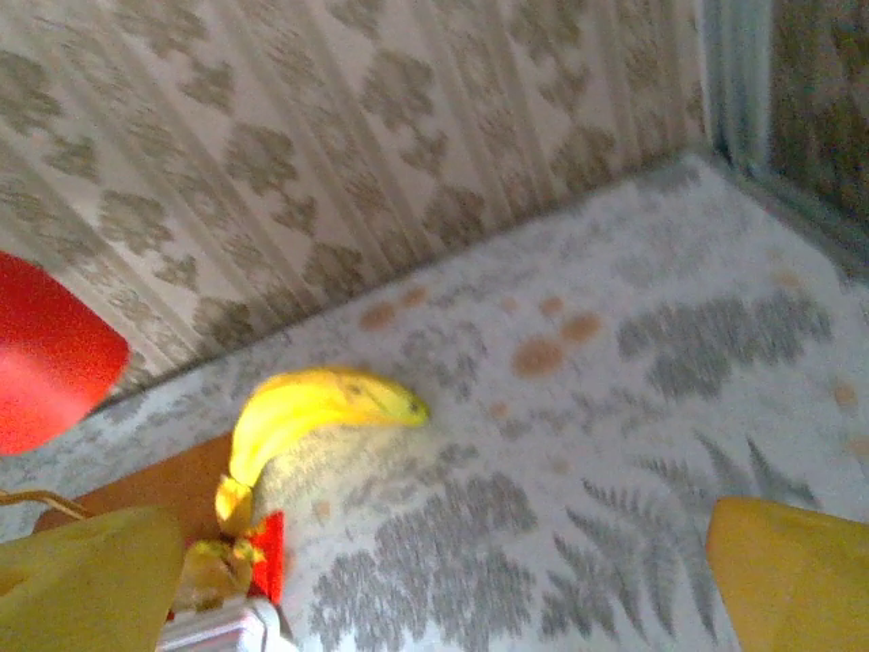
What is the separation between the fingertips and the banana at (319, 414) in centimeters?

32.8

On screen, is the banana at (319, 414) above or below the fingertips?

above

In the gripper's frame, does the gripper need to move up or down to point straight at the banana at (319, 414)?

down

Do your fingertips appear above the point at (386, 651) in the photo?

yes

